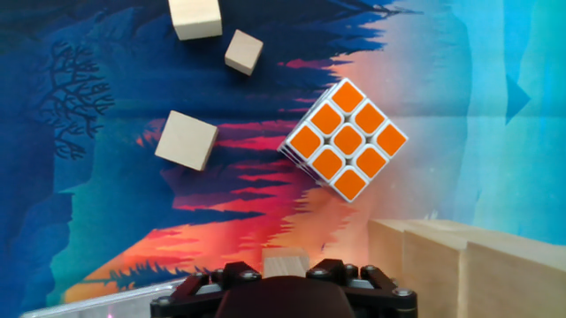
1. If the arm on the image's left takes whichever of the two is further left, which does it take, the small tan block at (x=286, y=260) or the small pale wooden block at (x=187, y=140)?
The small pale wooden block
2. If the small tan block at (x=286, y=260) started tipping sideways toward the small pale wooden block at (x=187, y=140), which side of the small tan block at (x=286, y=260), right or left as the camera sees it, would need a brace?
Left
